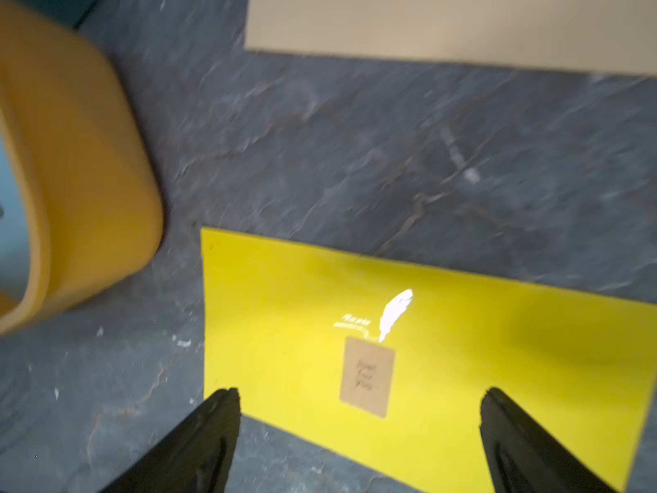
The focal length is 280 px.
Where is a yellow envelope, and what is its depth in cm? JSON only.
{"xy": [570, 350], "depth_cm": 10.9}
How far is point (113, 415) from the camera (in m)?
0.239
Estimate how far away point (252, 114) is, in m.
0.145
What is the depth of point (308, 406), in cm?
16.1
